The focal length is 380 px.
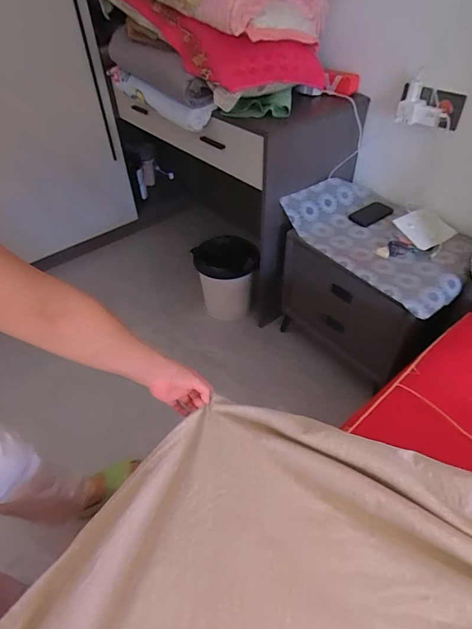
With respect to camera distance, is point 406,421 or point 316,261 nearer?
point 406,421

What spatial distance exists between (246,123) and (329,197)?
1.255ft

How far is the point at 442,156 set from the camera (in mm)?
1156

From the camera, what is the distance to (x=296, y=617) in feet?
1.685

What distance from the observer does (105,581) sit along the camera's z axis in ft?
1.795

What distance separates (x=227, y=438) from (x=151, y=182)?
2.077m

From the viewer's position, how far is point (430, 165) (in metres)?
1.196

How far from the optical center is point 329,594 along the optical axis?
0.523m

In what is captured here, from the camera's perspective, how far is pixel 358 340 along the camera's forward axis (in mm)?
1233

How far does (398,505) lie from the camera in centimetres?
57.7

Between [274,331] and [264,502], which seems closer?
[264,502]

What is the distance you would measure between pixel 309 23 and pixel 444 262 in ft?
2.839

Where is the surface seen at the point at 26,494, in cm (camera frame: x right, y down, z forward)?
(-43.3, 37.3, 78.5)

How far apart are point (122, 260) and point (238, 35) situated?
1.192 meters

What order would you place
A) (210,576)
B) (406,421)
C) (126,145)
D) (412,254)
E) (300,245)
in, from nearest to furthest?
(210,576), (406,421), (412,254), (300,245), (126,145)

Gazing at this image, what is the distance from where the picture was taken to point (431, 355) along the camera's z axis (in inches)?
34.90

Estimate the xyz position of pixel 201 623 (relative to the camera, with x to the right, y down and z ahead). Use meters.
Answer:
(-0.047, 0.422, 0.516)

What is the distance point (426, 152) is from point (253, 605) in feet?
4.095

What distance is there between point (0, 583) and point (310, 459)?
2.158ft

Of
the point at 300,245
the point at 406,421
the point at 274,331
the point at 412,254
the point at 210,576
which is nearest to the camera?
the point at 210,576

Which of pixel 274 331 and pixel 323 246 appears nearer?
pixel 323 246

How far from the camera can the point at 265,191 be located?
1271 millimetres

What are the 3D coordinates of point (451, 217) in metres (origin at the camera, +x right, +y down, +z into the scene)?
(0.712, -0.320, 1.253)
